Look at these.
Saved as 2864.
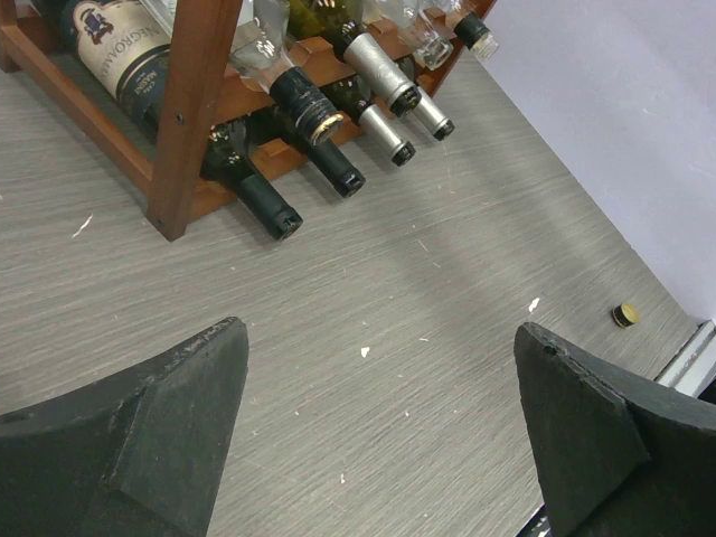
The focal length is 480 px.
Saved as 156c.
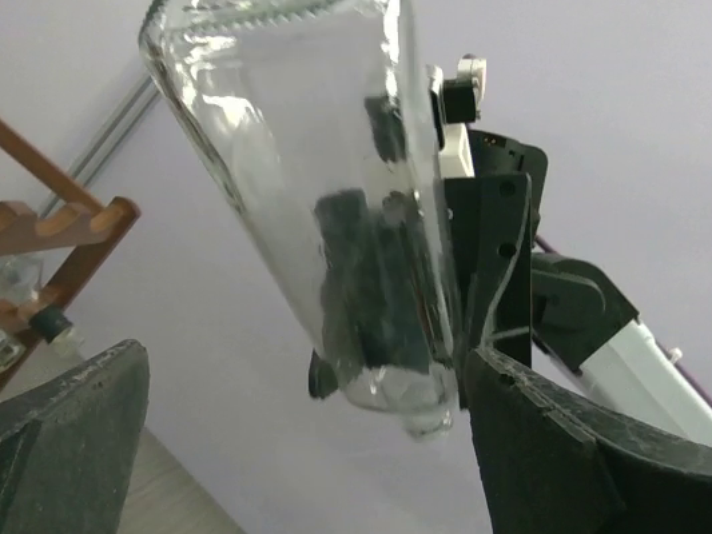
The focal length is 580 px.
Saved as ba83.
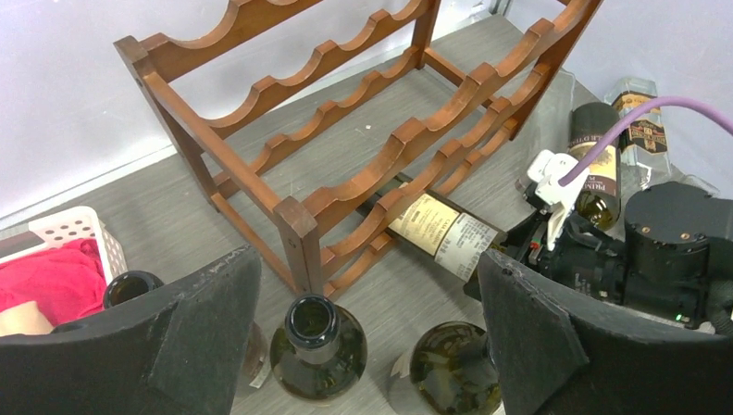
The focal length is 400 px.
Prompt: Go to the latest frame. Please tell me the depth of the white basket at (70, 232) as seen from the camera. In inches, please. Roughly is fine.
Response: About 18 inches.

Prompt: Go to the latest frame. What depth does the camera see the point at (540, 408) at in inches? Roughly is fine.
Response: About 4 inches.

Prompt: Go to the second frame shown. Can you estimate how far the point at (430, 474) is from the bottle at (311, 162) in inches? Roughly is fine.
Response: About 28 inches.

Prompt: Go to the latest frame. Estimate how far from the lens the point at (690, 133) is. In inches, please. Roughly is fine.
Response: About 25 inches.

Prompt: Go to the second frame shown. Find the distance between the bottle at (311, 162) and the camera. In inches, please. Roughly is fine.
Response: About 5 inches.

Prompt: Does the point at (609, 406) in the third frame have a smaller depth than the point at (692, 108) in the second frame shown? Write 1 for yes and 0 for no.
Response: 1

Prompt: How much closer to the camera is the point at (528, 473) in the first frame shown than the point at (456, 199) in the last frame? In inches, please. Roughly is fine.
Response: 7 inches.

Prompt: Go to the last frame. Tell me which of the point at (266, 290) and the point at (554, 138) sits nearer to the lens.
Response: The point at (266, 290).

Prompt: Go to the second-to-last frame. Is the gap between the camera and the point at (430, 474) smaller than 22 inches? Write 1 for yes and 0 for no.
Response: 0

